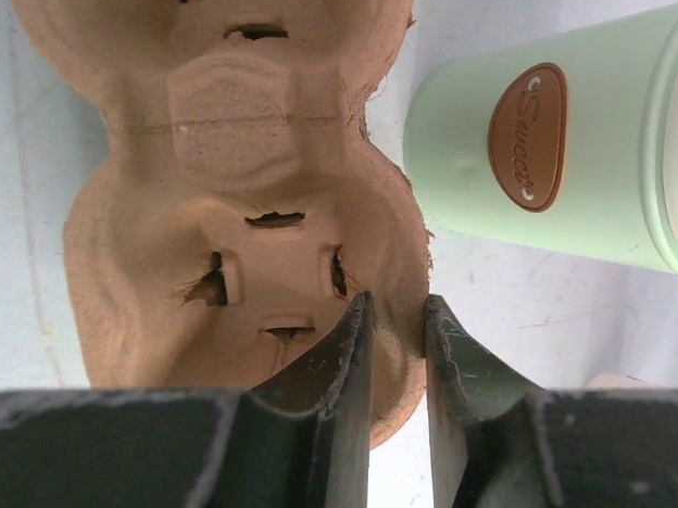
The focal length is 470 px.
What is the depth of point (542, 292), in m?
0.341
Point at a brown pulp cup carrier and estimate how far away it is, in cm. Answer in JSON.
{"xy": [245, 219], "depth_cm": 14.4}
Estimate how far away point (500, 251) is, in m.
0.309
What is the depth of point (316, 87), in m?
0.119
